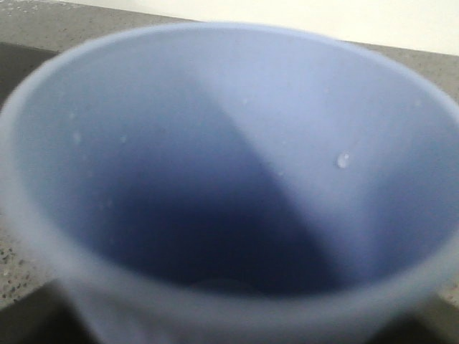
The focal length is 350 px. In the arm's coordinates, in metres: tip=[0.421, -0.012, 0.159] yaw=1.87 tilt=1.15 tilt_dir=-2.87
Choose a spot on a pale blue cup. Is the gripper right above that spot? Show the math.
Pale blue cup: pixel (222, 183)
Where the gripper would land: (231, 308)
Offset right in the image ≈ -0.005 m
Offset up in the image ≈ 0.017 m
Image right, in the arm's axes = (cos(yaw), sin(yaw)) = (cos(1.87), sin(1.87)) = (-0.295, 0.956)
Image up, in the arm's axes = (-sin(yaw), cos(yaw)) = (-0.956, -0.295)
Move = offset right * image right + offset up * image up = -0.005 * (-0.295, 0.956) + 0.017 * (-0.956, -0.295) = (-0.015, -0.010) m
Goal = tip + move = (0.421, -0.012) + (-0.015, -0.010) = (0.406, -0.022) m
Length of the move = sqrt((-0.015)^2 + (-0.010)^2) = 0.018 m
Lined up (within 0.02 m)? 0.018 < 0.02, so yes
